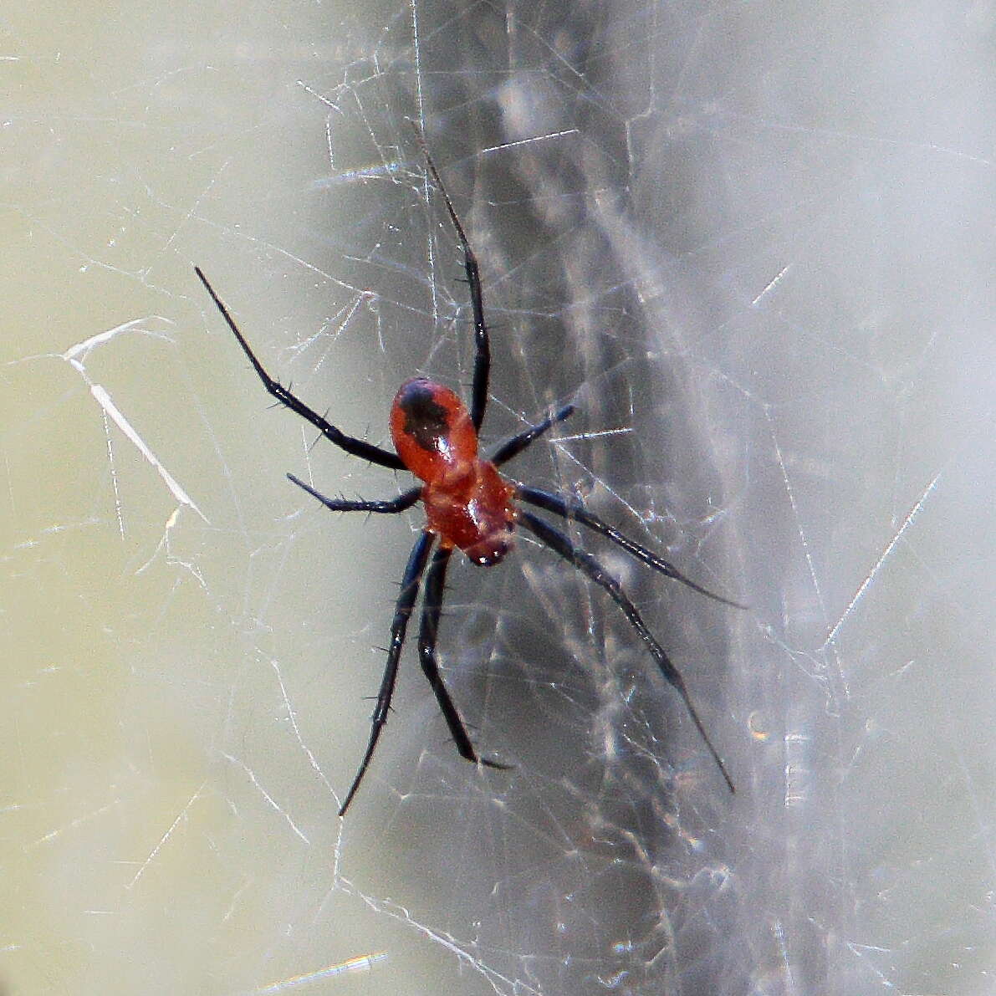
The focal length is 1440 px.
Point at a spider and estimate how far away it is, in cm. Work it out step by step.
Pixel: (468, 513)
Edge pixels: (199, 269), (727, 787)
Apparent size = √((727 - 199)² + (787 - 269)²) = 740 px
Real size ≈ 1.9 cm
Distance = focal length × real size / apparent size = 1440 × 1.9 / 740 = 3.7 cm
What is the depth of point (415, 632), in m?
0.038
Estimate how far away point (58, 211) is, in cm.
4.0
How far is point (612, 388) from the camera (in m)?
0.039
